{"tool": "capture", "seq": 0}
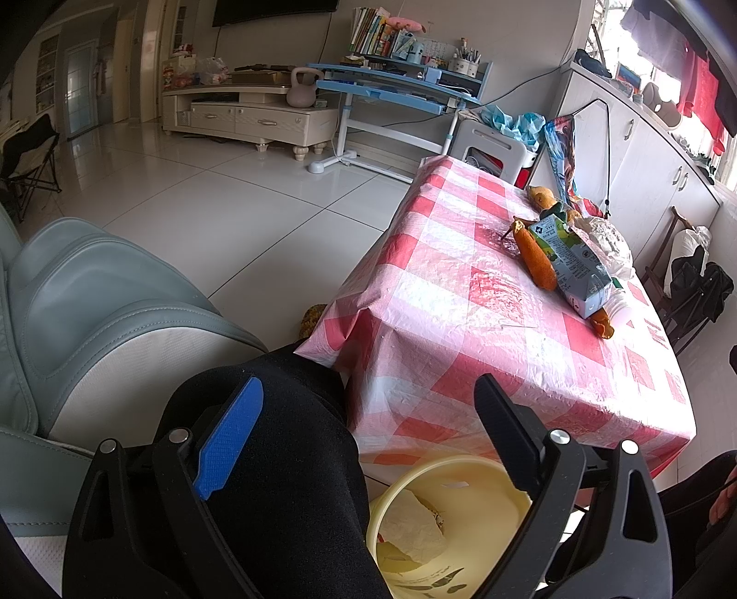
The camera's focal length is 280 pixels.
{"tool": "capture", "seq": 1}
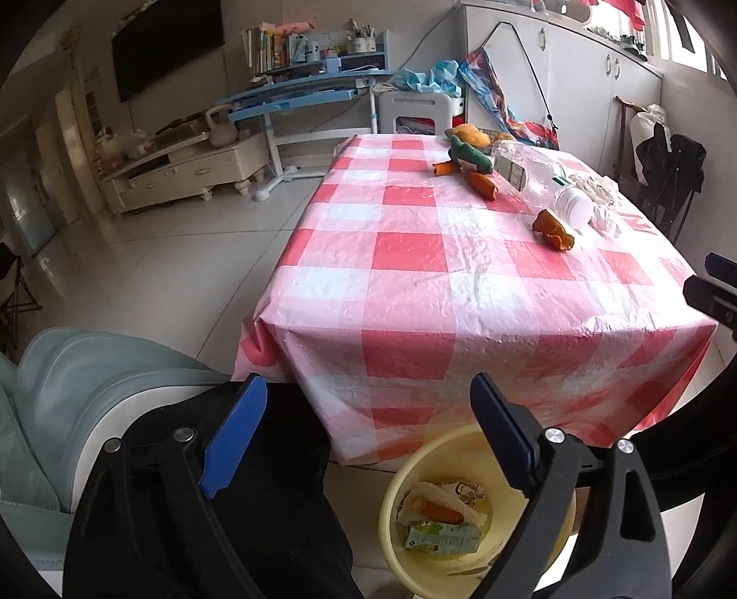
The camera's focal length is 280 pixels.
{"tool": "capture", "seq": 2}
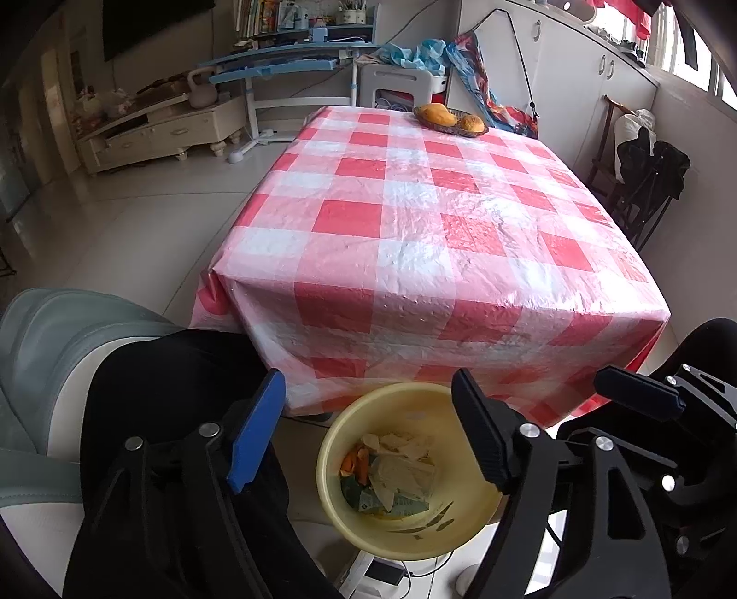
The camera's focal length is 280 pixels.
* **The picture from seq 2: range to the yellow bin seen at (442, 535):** 251 mm
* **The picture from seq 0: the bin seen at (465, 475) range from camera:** 319 mm
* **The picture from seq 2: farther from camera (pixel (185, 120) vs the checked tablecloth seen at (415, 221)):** Pixel (185, 120)
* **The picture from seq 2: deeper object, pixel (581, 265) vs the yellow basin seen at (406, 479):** The yellow basin seen at (406, 479)
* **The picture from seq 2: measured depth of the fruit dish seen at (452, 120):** 424 mm
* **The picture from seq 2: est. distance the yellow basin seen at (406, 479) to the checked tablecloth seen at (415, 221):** 415 mm
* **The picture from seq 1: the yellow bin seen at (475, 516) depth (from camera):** 339 mm
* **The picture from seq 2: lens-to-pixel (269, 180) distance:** 279 mm
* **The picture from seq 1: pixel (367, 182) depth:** 330 mm
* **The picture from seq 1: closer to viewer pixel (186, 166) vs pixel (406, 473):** Pixel (406, 473)
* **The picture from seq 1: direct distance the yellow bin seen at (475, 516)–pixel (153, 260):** 1535 mm
